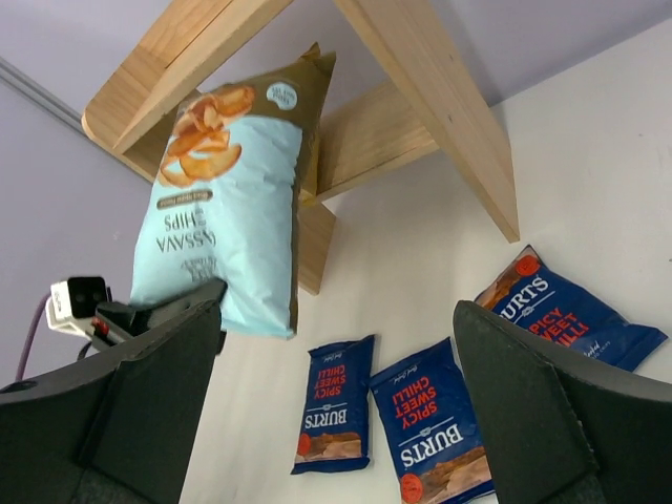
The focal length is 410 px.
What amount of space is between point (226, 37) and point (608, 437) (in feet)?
1.471

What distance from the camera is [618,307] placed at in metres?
0.444

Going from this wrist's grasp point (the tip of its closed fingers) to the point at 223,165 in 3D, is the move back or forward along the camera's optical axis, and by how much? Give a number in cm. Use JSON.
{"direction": "forward", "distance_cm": 17.4}

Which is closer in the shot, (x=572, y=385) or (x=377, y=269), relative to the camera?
(x=572, y=385)

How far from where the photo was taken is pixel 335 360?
25.32 inches

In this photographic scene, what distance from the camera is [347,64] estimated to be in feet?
2.460

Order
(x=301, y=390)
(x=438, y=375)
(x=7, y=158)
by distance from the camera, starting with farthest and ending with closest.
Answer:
(x=7, y=158)
(x=301, y=390)
(x=438, y=375)

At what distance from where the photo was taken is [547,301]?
0.469 metres

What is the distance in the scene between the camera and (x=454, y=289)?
1.969ft

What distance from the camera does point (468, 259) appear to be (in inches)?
24.07

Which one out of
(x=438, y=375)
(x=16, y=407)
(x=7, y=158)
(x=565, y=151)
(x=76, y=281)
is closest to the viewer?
(x=16, y=407)

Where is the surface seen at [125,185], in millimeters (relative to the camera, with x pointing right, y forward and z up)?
(-529, 1006, 176)

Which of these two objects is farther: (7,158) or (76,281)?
(7,158)

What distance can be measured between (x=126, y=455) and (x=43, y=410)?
0.098 ft

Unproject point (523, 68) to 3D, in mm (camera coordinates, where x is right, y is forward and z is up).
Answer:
(323, 719, 331)

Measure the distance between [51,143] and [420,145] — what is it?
33.70 inches

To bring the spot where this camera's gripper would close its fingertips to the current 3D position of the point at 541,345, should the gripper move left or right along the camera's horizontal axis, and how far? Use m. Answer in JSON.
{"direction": "right", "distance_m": 0.050}

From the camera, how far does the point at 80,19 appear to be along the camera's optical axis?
2.464ft

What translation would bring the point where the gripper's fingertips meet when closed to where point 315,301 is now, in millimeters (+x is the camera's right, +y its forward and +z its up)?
(-46, 647, -68)

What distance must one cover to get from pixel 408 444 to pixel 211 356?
0.418 meters

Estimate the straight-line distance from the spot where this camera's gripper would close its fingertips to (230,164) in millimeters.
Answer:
213

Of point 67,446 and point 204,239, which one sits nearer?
point 67,446

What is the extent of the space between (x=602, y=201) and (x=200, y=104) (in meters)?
0.491

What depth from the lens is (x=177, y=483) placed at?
11.2 cm

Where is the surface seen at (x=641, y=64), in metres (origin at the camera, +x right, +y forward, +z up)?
(0.442, 0.597, 0.282)

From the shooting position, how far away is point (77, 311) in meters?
0.374

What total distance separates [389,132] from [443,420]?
14.10 inches
